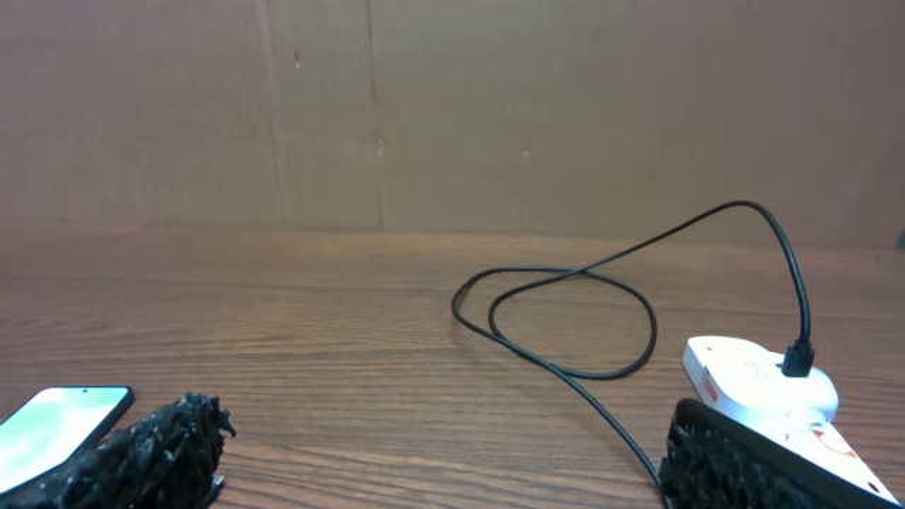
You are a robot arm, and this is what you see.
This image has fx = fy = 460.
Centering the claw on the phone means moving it 28 cm left and 18 cm down.
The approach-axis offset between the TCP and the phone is 17 cm.
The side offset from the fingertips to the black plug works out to 21 cm right.
